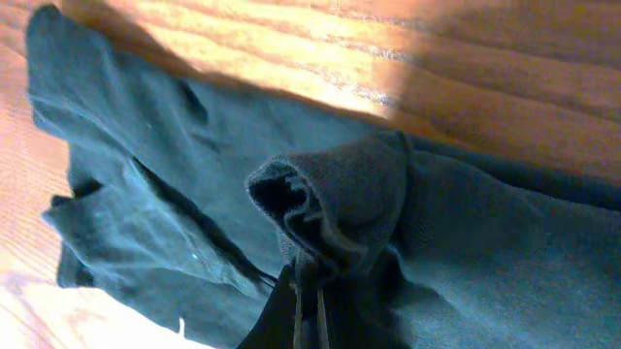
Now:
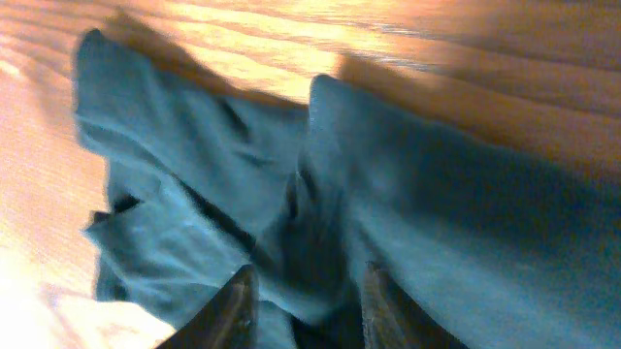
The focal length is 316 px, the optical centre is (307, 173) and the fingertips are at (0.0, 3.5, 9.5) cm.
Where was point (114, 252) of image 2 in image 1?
[76, 237]
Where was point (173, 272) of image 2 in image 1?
[135, 257]
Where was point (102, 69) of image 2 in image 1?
[56, 47]
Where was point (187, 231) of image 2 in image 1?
[149, 215]
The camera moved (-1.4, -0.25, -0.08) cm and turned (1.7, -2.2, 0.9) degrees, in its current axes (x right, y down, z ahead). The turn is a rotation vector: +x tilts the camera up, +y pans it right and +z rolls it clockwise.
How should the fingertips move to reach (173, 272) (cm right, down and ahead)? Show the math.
Same point in image 1: (135, 257)
Lens distortion: small
With the camera's turn undone = (135, 257) rotated by (-1.7, 2.2, -0.9) degrees = (150, 268)
Disparity in x = 150 - 173 = -23 px
Pixels from centre = 150 - 307 = -157 px
Depth = (focal length × move right - pixels from centre × move ahead) / disparity = (316 × (-1.4) - (-157) × (-0.08)) / (-23) = (-442.4 - 12.56) / (-23) = -454.96 / (-23) = 19.8 cm
Right of the camera = (x - centre x) × depth / focal length = (173 - 307) × 19.8 / 316 = -8.4 cm
Down from the camera = (y - centre y) × depth / focal length = (272 - 173) × 19.8 / 316 = 6.2 cm
Offset = (right, down, depth) - fingertips = (-8.4, 6.2, 19.8) - (0.0, 3.5, 9.5) = (-8.4, 2.7, 10.3) cm
Would the fingertips close on that exact spot? no
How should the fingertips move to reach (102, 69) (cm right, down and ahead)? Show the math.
Same point in image 1: (56, 47)
Lens distortion: small
With the camera's turn undone = (56, 47) rotated by (-1.7, 2.2, -0.9) degrees = (76, 65)
Disparity in x = 76 - 102 = -26 px
Pixels from centre = 76 - 307 = -231 px
Depth = (focal length × move right - pixels from centre × move ahead) / disparity = (316 × (-1.4) - (-231) × (-0.08)) / (-26) = (-442.4 - 18.48) / (-26) = -460.88 / (-26) = 17.7 cm
Right of the camera ≈ -11.7 cm
Down from the camera ≈ -5.9 cm
Offset = (right, down, depth) - fingertips = (-11.7, -5.9, 17.7) - (0.0, 3.5, 9.5) = (-11.7, -9.4, 8.2) cm
Would the fingertips close on that exact spot? no
